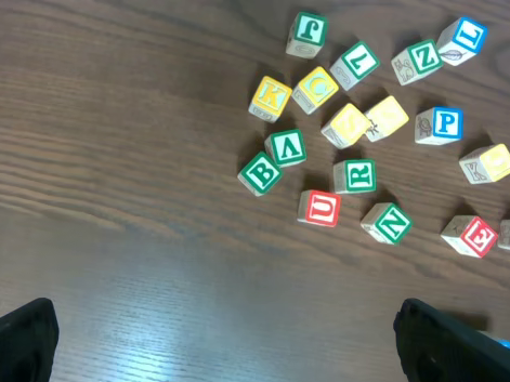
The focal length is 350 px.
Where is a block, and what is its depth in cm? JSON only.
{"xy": [462, 37], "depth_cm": 34.7}
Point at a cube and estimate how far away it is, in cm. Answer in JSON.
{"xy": [356, 64], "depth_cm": 33.9}
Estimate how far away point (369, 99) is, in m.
0.370
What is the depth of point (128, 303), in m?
0.344
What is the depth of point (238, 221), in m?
0.355
